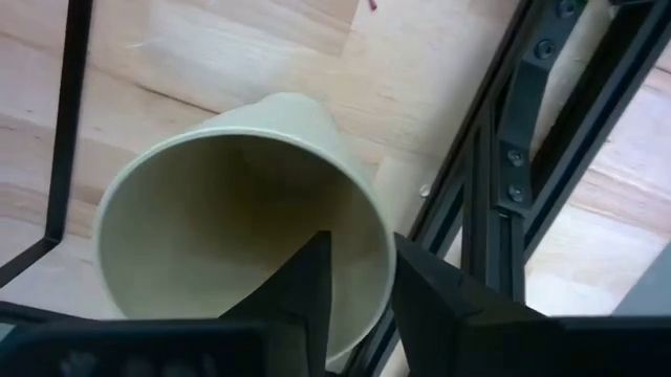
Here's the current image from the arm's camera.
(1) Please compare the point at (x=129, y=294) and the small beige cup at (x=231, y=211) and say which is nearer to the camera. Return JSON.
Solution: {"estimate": "point at (x=129, y=294)"}
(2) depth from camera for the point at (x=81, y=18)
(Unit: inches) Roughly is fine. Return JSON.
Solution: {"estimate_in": 7}
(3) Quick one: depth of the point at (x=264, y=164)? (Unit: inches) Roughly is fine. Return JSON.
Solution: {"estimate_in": 8}
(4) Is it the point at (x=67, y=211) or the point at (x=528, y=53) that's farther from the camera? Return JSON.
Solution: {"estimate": "point at (x=67, y=211)"}
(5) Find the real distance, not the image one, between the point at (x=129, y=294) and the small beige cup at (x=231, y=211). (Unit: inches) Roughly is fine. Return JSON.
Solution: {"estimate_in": 3}
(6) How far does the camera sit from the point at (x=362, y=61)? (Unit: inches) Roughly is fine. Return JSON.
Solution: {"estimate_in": 8}
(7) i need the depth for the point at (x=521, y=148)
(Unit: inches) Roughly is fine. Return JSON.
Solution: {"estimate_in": 7}
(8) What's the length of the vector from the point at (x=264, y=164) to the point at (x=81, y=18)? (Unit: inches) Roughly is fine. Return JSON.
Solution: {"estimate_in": 5}
